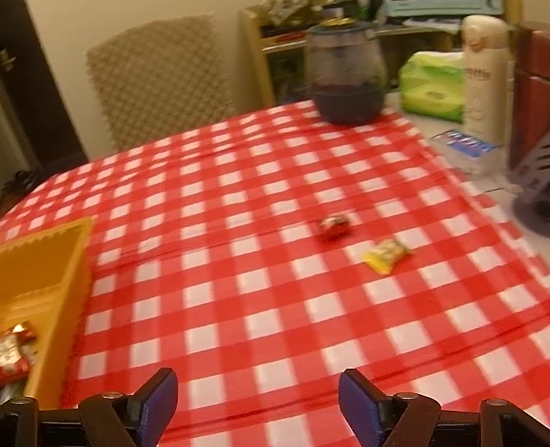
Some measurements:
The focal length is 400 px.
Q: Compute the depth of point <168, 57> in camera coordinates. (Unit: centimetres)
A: Its depth is about 121.0 cm.
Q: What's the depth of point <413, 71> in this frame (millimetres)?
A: I'd say 639 mm.
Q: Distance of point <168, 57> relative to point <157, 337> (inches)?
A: Straight line: 43.2 in.
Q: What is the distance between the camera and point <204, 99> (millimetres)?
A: It's roughly 1293 mm from the lens.
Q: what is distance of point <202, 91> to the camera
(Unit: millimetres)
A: It's roughly 1279 mm from the lens.
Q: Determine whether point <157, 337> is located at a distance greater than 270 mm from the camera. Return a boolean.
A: true
